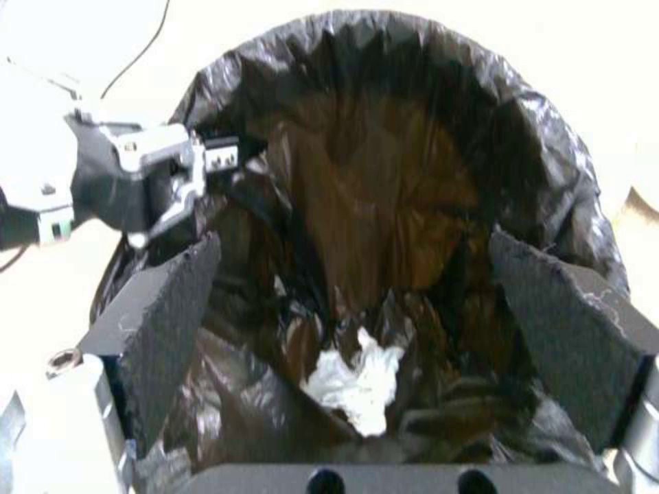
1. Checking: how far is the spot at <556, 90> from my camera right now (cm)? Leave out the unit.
72.5
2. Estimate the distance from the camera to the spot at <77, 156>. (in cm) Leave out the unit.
15.9
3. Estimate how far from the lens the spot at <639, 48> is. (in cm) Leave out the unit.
75.6
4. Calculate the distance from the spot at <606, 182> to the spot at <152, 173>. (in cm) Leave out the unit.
71.7
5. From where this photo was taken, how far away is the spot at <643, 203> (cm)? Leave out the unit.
60.9
